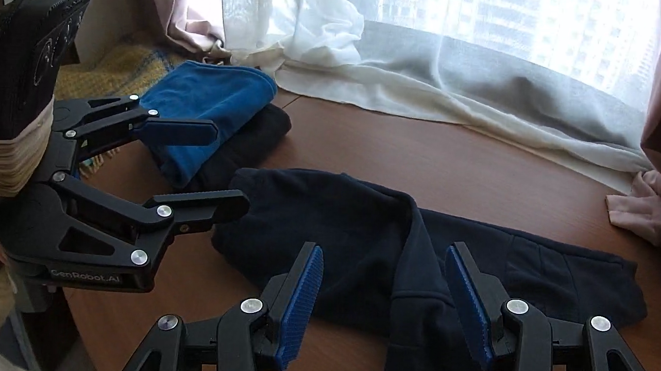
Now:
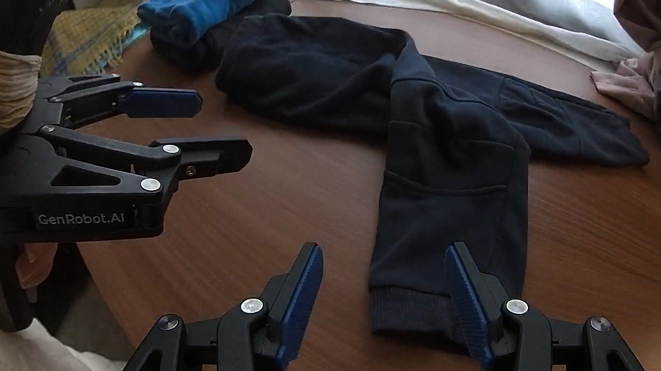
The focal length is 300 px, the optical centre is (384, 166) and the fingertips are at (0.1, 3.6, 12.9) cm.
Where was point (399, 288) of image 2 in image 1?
out of view
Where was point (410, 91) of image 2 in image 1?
[411, 310]
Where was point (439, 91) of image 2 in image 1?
[441, 306]
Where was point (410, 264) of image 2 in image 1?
out of view
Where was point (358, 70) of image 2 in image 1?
[357, 253]
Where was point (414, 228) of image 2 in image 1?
out of view
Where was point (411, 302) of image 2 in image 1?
out of view
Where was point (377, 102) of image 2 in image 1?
[376, 298]
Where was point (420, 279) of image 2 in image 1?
out of view
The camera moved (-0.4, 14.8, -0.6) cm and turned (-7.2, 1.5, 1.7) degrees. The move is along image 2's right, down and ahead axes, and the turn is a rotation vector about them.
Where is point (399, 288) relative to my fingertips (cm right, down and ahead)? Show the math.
In image 1: out of view, so can't triangulate
Depth ≈ 17.2 cm
Right of the camera ≈ 0.9 cm
Down from the camera ≈ 7.4 cm
Offset = (right, down, depth) - fingertips = (0.9, 7.4, 17.2) - (0.1, 3.6, 12.9) = (0.8, 3.8, 4.3) cm
Between the fingers? no
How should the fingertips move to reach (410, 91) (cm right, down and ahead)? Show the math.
In image 1: (411, 310)
Lens distortion: too large to triangulate
Depth ≈ 23.7 cm
Right of the camera ≈ 2.1 cm
Down from the camera ≈ -6.1 cm
Offset = (right, down, depth) - fingertips = (2.1, -6.1, 23.7) - (0.1, 3.6, 12.9) = (2.0, -9.7, 10.8) cm
Between the fingers? no
